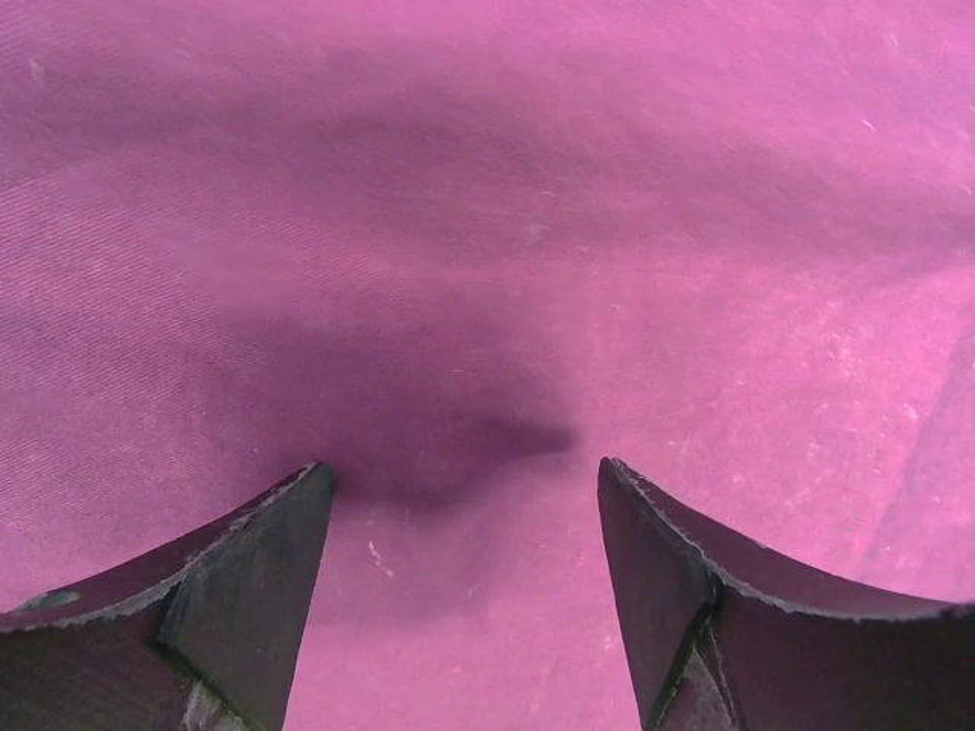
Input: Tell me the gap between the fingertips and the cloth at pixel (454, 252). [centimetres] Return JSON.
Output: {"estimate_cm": 5.3}
